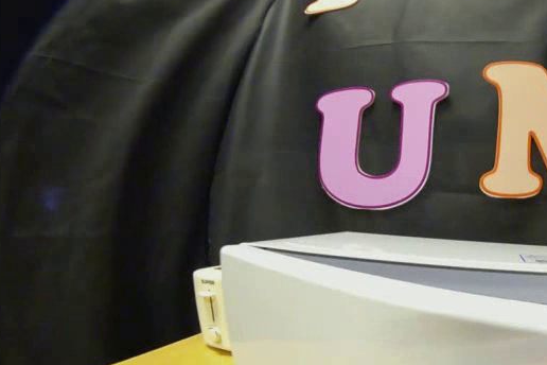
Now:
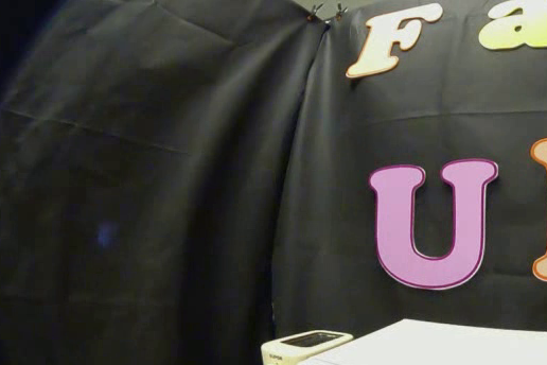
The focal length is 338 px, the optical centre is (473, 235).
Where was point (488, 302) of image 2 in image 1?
[431, 221]
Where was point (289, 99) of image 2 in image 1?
[246, 33]
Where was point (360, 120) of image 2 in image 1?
[314, 50]
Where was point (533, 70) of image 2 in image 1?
[492, 8]
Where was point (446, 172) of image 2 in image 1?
[396, 92]
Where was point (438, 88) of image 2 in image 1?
[396, 20]
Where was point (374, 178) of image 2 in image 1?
[322, 101]
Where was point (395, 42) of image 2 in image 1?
out of view
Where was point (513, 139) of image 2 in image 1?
[466, 64]
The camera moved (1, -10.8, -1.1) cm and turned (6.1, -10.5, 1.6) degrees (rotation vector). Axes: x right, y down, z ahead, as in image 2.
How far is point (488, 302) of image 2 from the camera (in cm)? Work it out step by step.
Same point in image 1: (431, 221)
Lens distortion: too large to triangulate
Depth by eye ≈ 63.5 cm
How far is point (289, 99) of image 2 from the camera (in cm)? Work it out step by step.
Same point in image 1: (246, 33)
Lens distortion: too large to triangulate
Depth by eye ≈ 84.8 cm
